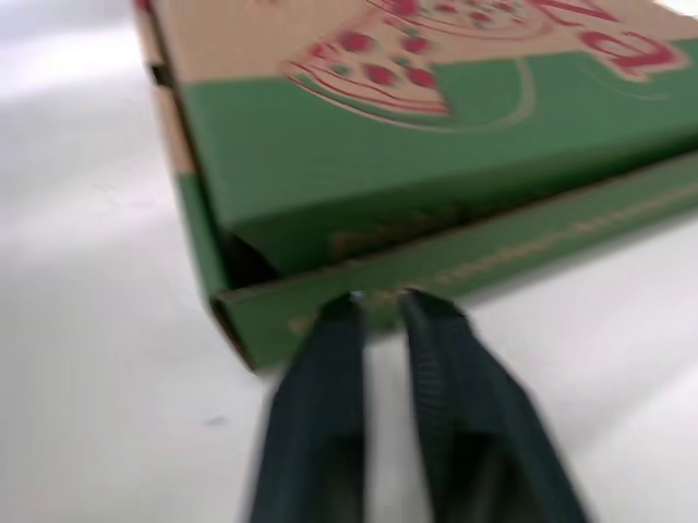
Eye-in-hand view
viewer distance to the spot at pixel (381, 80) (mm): 113
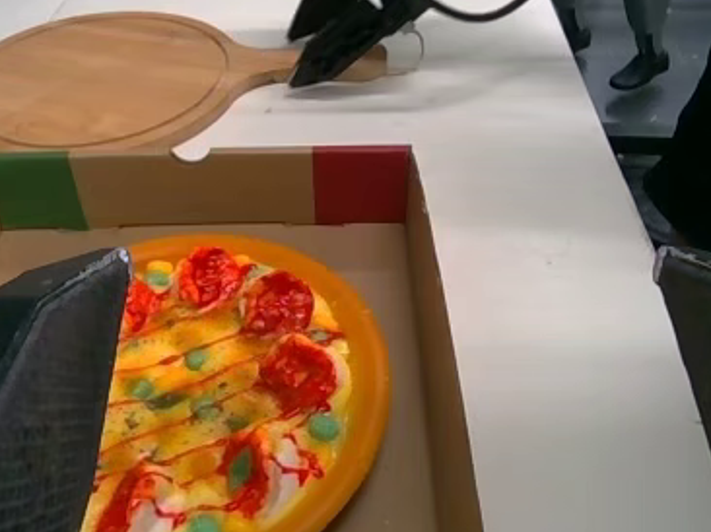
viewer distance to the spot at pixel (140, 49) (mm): 518
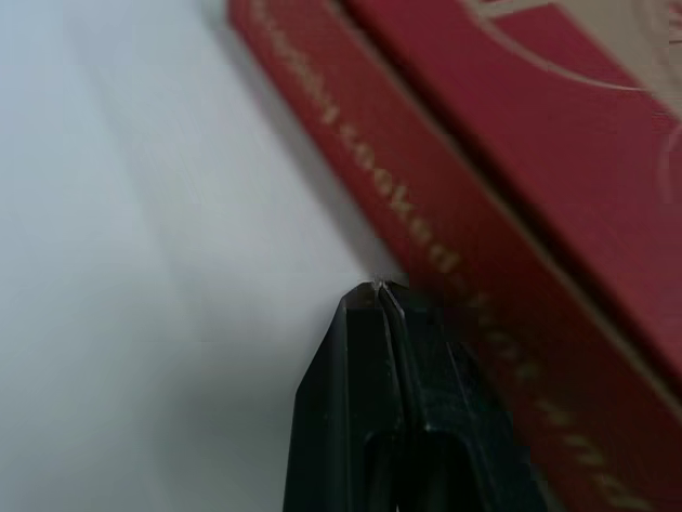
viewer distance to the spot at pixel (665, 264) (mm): 65
